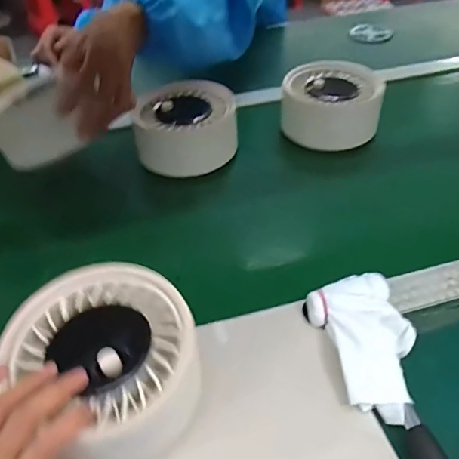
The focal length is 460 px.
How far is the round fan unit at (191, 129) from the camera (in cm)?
64.7
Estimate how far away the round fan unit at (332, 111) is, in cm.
68.6
